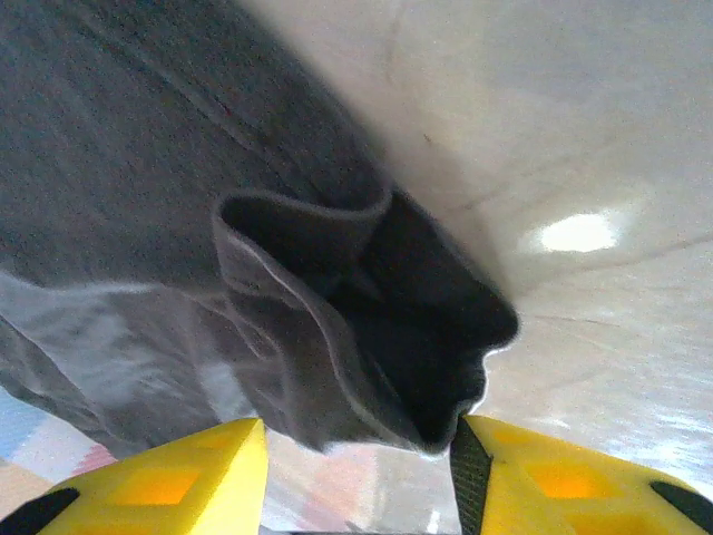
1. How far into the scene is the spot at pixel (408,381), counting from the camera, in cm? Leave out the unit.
10.8
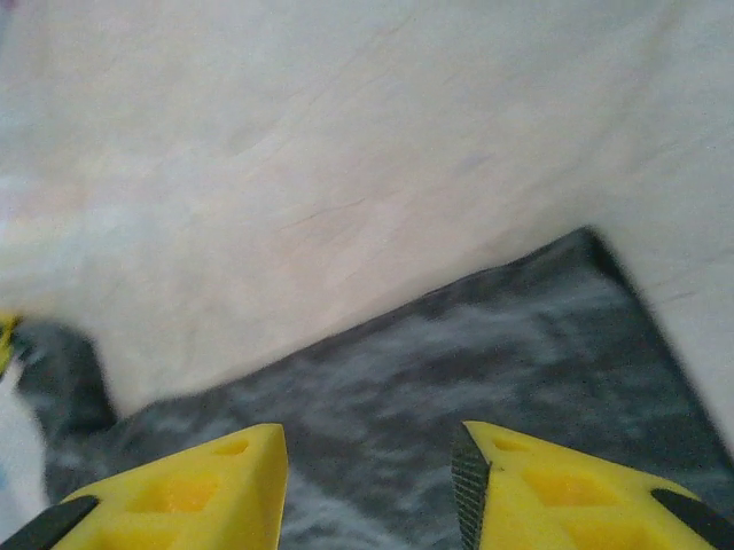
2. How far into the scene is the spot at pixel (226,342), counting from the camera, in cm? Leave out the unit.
27.5
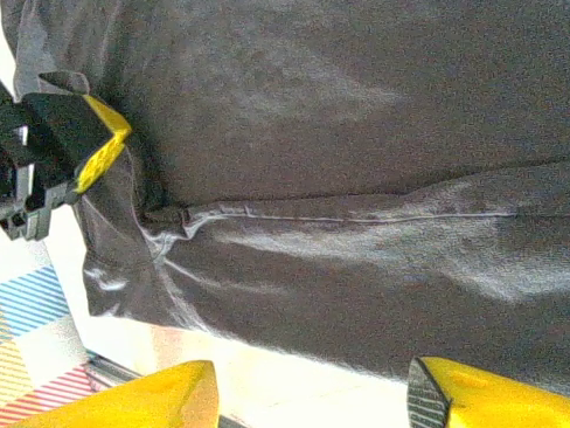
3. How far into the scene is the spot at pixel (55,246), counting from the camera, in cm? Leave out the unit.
66.9
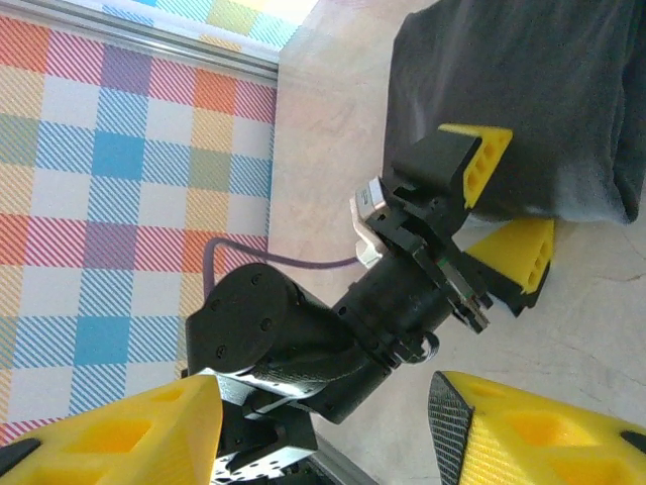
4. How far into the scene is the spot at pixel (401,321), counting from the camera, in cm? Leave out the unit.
23.1
